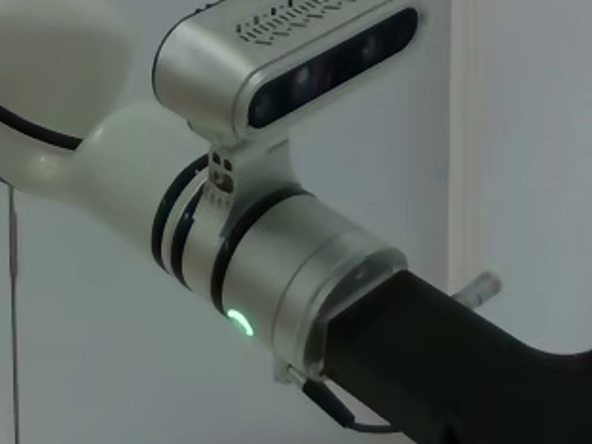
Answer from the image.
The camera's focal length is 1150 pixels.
What's the as-the-crow-flies distance from pixel <410, 203> to pixel <454, 234> in centimeters? Number only.
Answer:
4.8
Calculate the distance from pixel <577, 439> to pixel <112, 67>. Report lengths in centimeters. Number only.
Answer:
25.6
is the camera less than 200 cm away from pixel <454, 234>
Answer:
yep
How much is the distance from pixel <141, 205> to pixel <562, 262> in centimeters? Number only.
Answer:
45.6
Depth of pixel <141, 205> from the viewer in centimeters? Number only.
Answer:
47.2
